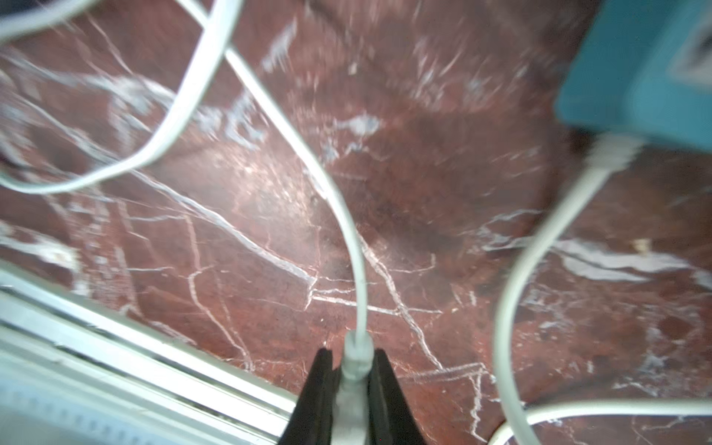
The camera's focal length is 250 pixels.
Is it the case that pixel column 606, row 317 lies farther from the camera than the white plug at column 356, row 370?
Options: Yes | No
Yes
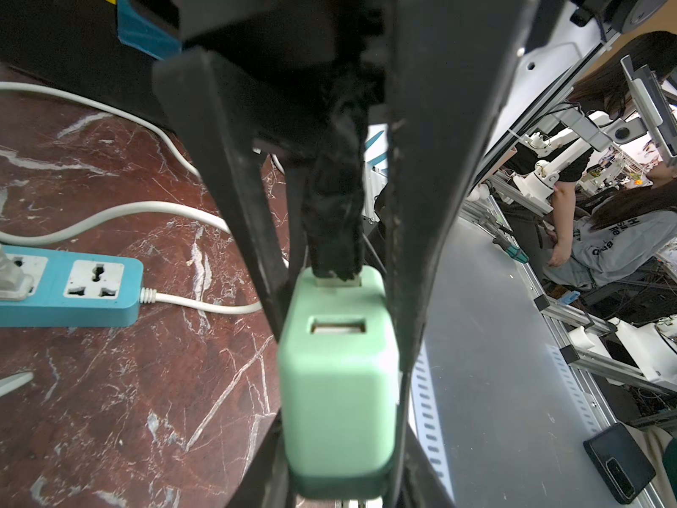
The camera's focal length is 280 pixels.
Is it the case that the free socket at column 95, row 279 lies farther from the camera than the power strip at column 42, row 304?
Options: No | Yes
Yes
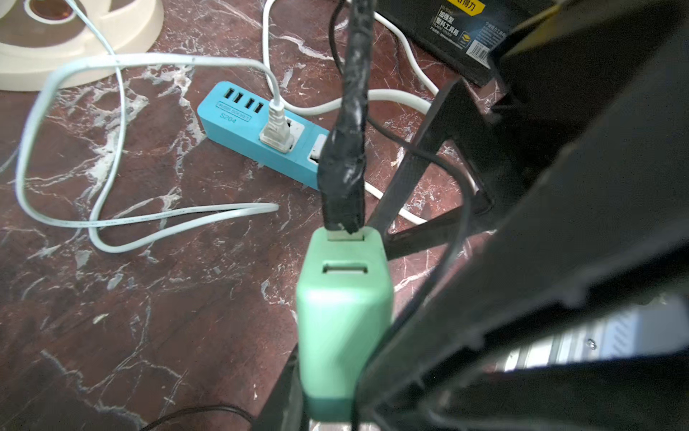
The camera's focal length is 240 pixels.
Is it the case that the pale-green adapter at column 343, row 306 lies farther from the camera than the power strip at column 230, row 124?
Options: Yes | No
No
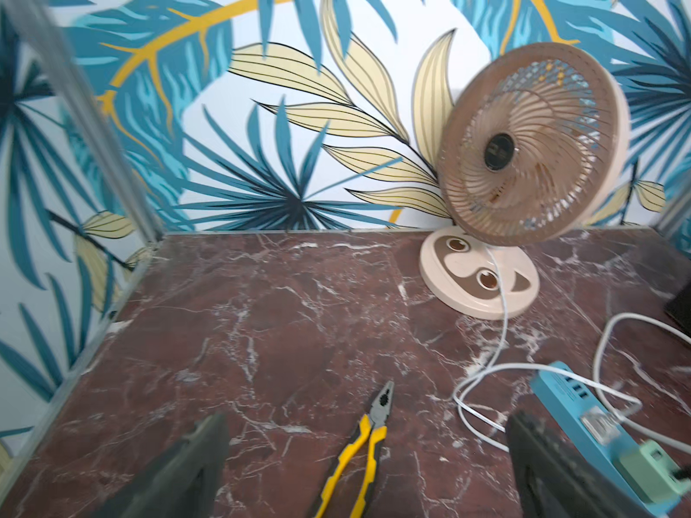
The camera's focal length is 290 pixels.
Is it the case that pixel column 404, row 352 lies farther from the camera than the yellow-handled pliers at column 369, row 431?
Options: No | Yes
Yes
